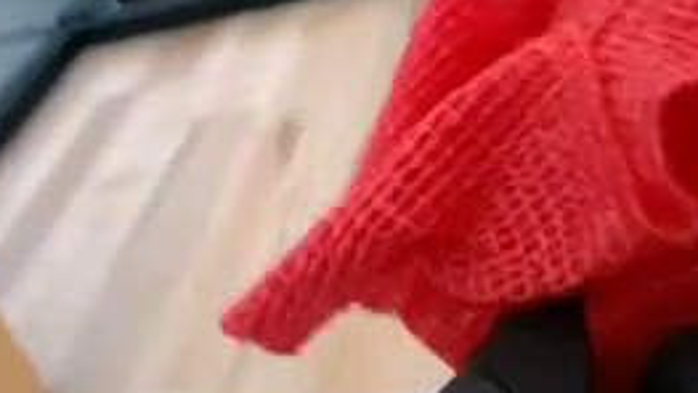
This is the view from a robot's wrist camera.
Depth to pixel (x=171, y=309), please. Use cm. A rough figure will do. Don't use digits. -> forty-two centimetres
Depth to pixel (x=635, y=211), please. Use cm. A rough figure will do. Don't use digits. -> eight centimetres
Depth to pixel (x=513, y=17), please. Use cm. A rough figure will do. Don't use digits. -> ten centimetres
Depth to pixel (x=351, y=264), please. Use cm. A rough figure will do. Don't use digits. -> nine centimetres
